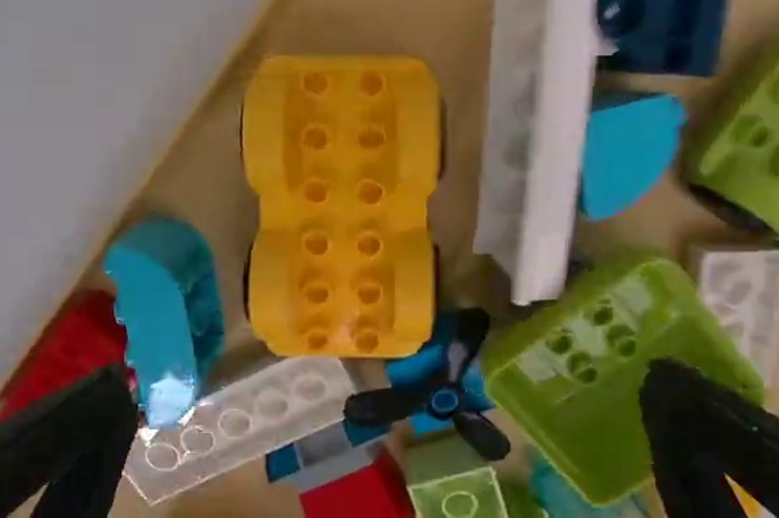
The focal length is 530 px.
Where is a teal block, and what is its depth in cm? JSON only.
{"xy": [166, 316], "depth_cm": 16.4}
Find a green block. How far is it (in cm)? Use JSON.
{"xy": [605, 363], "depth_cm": 18.1}
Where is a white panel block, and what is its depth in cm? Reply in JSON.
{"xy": [538, 113], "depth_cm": 14.1}
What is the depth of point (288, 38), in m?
0.172
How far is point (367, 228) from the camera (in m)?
0.163
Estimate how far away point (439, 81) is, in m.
0.177
